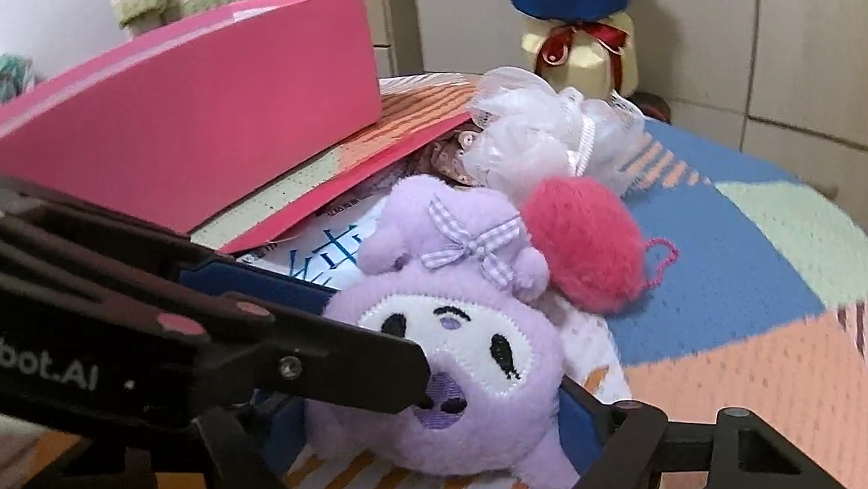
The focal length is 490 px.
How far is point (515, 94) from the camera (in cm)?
21.8
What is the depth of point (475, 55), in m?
0.98
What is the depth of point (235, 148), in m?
0.29
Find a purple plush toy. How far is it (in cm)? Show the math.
Location: (435, 224)
Endpoints: (379, 221), (534, 248)
Apparent size = √((534 − 379)² + (248 − 221)²) = 157 px
Actual size ≈ 4.9 cm
Distance = focal length × actual size / apparent size = 490 × 4.9 / 157 = 15.3 cm
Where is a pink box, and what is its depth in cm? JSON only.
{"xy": [161, 131], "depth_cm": 24.1}
